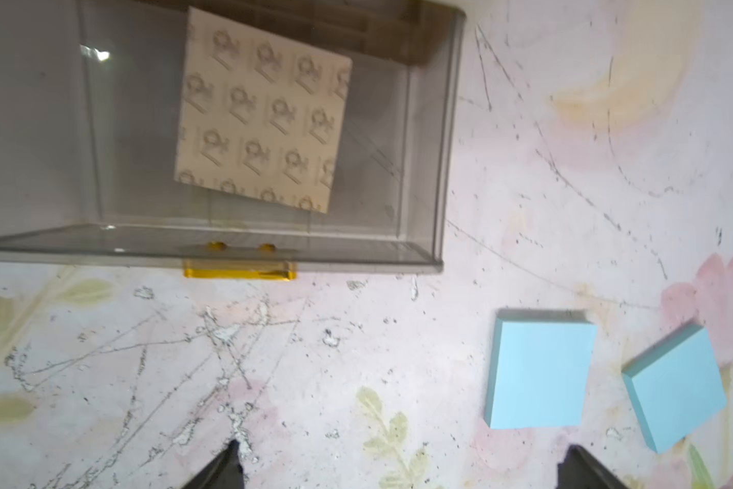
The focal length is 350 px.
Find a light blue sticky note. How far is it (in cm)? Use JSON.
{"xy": [674, 384], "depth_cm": 28.5}
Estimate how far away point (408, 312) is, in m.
0.24
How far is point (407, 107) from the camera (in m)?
0.22
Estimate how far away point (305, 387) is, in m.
0.23
